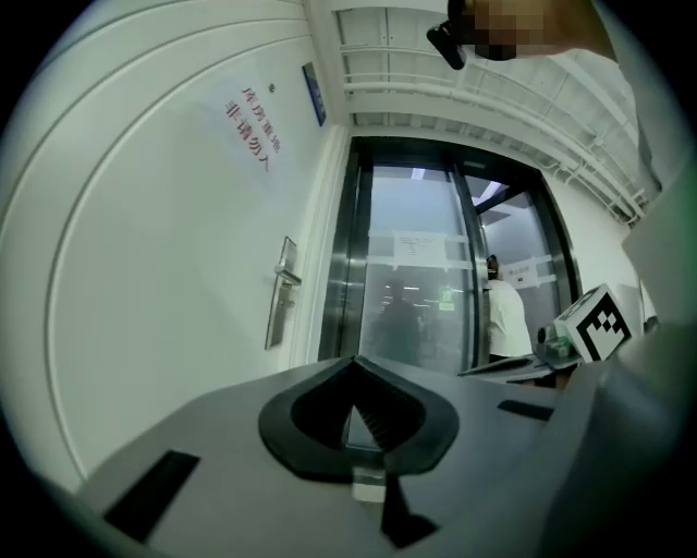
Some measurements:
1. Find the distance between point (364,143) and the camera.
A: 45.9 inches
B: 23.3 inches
A
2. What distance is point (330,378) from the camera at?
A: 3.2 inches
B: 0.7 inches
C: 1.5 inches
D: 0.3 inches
A
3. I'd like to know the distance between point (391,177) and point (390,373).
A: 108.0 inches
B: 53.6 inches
B
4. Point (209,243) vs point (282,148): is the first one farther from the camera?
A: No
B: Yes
A
